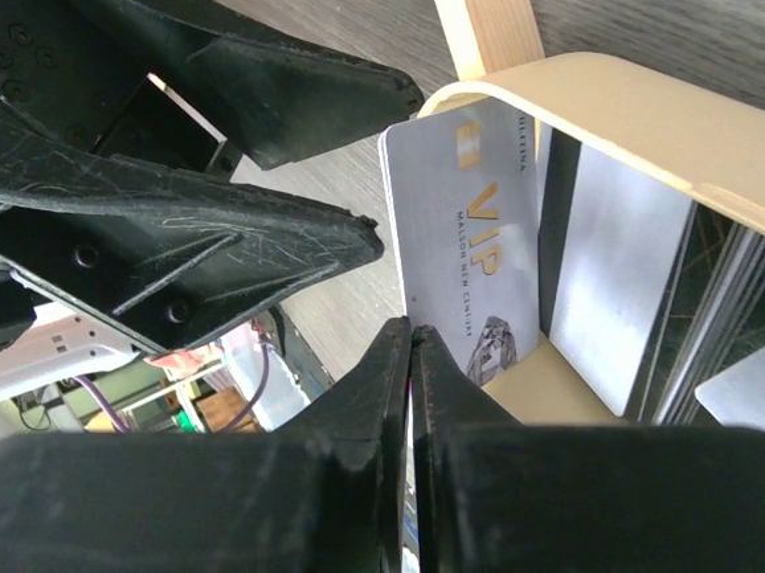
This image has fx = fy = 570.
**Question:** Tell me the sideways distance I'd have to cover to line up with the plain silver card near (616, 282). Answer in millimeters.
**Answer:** right 53 mm

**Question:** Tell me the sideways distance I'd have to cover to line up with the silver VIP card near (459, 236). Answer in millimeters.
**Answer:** right 13 mm

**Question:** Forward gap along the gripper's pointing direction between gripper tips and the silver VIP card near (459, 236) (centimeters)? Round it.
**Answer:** about 2 cm

